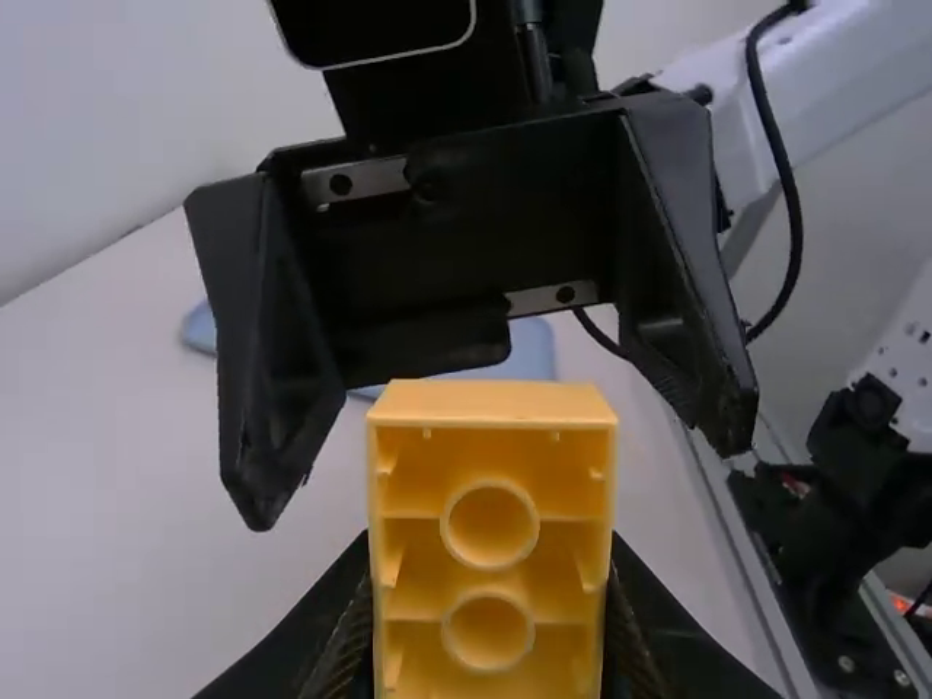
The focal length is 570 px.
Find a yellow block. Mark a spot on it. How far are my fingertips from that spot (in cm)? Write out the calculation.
Where the fingertips would meet: at (481, 561), depth ≈ 9.5 cm
Yellow block: at (492, 472), depth ≈ 7.3 cm
Ahead = object depth - fingertip depth = 7.3 - 9.5 = -2.2 cm
Right of the fingertips ≈ 0.1 cm
Down from the fingertips ≈ -1.9 cm
Total distance = sqrt(ahead^2 + right^2 + down^2) = sqrt((-2.2)^2 + 0.1^2 + (-1.9)^2) = 2.9 cm
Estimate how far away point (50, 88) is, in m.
0.51
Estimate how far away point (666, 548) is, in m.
0.49
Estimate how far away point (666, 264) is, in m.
0.11
